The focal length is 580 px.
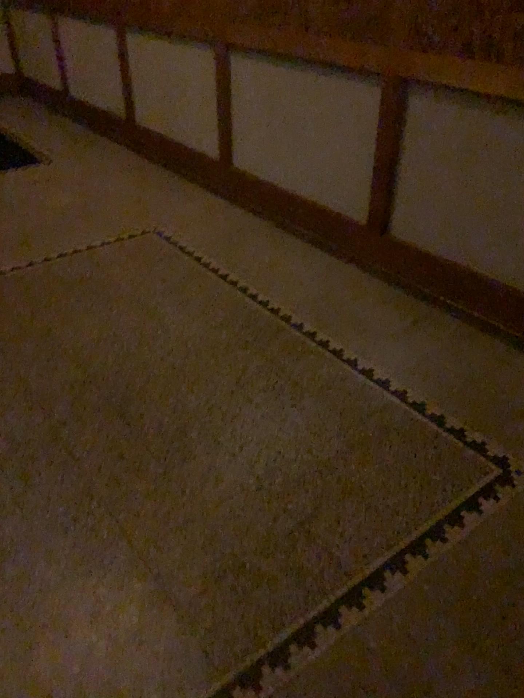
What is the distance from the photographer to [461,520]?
162 centimetres

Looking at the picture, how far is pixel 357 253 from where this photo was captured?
2879 millimetres

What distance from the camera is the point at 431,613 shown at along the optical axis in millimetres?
1399

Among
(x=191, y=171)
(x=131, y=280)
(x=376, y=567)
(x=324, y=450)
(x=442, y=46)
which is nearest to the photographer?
(x=376, y=567)

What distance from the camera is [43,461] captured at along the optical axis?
6.00 ft

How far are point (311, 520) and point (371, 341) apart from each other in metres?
0.93

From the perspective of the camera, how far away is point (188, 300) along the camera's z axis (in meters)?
2.62

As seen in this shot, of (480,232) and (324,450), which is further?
(480,232)

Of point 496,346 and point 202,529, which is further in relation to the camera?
point 496,346

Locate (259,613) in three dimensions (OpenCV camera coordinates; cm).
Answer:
(0, 66, 140)

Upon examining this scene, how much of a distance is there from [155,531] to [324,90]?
2.14m

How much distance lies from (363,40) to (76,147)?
9.43 feet

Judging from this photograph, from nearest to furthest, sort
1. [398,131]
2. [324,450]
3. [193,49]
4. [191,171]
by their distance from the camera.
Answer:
[324,450] → [398,131] → [193,49] → [191,171]

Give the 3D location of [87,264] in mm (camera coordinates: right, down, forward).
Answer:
(-872, -387, 2920)

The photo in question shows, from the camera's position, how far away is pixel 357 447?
1.86 meters

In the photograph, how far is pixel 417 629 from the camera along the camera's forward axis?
4.48 ft

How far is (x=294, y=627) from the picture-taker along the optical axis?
137cm

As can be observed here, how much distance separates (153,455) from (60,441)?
319 millimetres

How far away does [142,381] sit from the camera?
214cm

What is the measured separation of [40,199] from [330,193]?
6.20 ft

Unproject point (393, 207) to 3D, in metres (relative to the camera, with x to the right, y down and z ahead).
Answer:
(0.60, -0.61, 2.64)

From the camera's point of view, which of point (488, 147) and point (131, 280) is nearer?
point (488, 147)

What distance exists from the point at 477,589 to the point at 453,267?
1412mm
